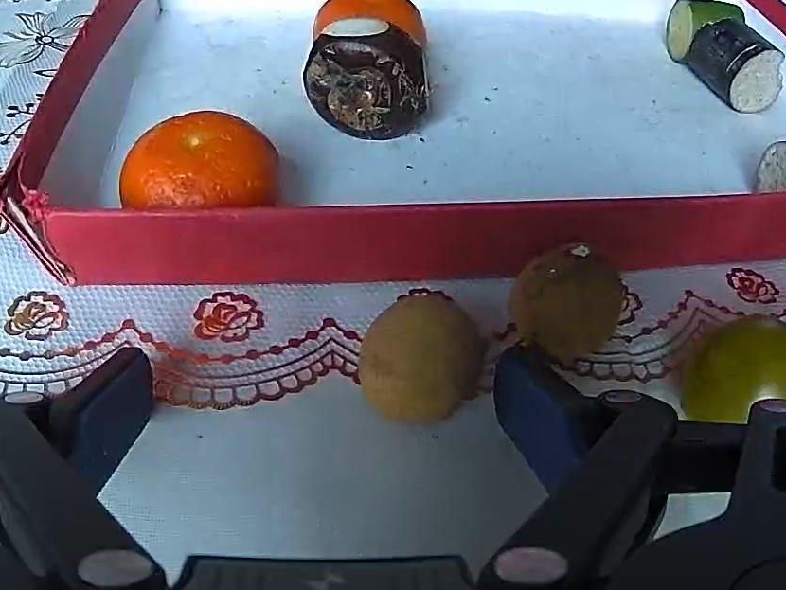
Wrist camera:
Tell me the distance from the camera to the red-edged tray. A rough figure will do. Maybe 10 inches.
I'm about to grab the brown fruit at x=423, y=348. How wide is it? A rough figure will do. Best guess: 1 inch.
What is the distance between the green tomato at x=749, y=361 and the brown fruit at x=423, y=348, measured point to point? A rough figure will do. Around 3 inches, point to point.
